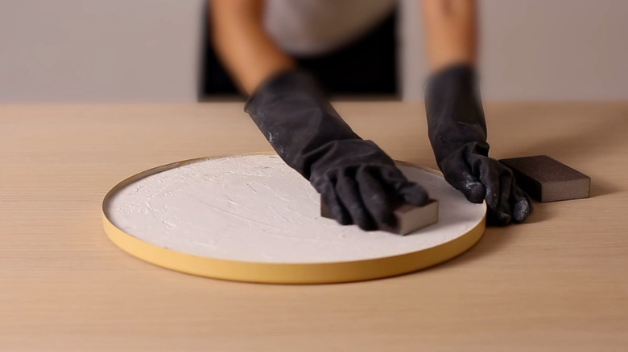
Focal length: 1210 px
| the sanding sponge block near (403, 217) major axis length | 0.4 feet |
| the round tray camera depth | 4.0 feet |
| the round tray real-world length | 1.2 feet |
